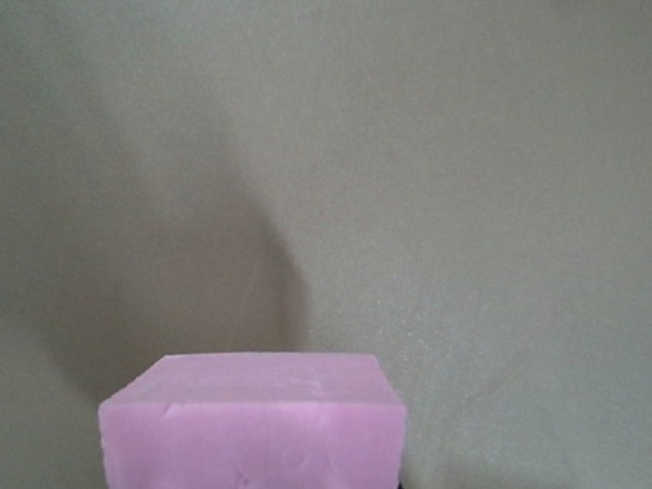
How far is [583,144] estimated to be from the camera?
21.9cm

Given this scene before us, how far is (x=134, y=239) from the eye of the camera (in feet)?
0.644

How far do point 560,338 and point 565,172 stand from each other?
0.065 metres

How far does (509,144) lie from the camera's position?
214mm

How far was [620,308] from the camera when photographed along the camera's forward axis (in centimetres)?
23.2

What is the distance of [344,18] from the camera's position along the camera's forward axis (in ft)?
0.649

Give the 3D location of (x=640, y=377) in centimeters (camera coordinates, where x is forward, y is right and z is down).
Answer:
(23.8, 13.0, 5.5)

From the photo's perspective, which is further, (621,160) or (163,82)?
(621,160)

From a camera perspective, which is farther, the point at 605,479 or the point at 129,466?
the point at 605,479

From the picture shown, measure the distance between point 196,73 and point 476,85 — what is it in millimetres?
97

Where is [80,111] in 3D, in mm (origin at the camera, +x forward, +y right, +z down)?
(188, -81, -43)

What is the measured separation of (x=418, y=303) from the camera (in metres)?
0.217

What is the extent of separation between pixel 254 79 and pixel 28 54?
72mm

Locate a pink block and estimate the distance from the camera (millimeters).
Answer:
(251, 488), 117 millimeters

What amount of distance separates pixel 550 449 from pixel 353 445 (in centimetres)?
15.4

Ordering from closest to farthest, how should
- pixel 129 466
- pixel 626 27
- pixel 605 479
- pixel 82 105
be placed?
1. pixel 129 466
2. pixel 82 105
3. pixel 626 27
4. pixel 605 479

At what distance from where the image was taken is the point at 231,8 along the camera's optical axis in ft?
0.627

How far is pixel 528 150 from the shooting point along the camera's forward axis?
0.708 ft
